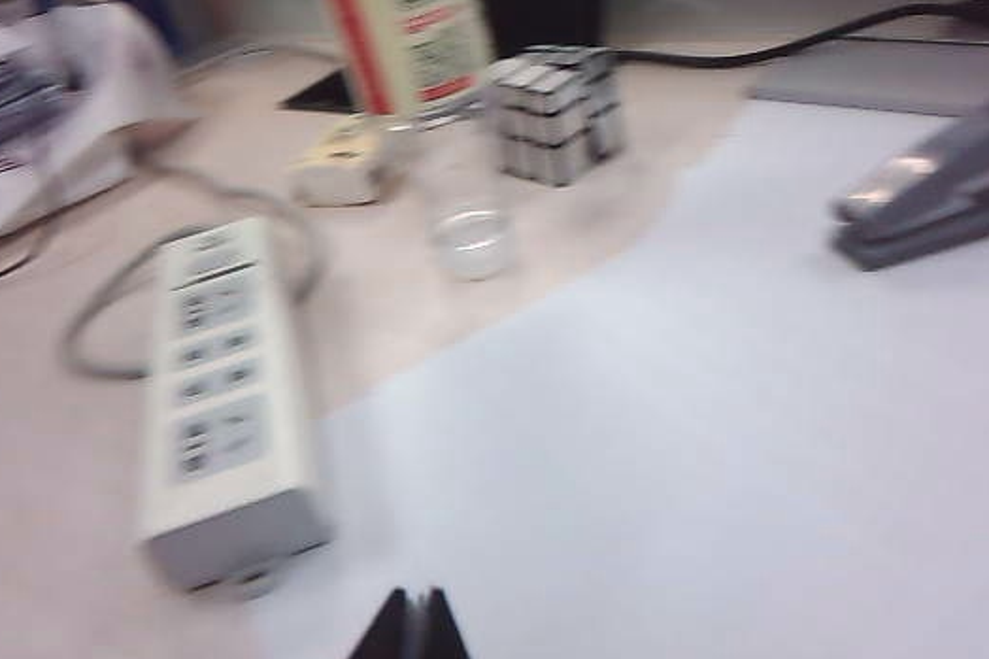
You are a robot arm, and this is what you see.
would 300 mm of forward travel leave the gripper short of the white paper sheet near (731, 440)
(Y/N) N
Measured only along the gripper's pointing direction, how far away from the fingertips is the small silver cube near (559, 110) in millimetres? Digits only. 375
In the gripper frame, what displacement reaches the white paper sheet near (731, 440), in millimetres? right 86, then down 124, then forward 159
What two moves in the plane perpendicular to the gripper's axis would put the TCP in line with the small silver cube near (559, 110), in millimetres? right 35, then down 88
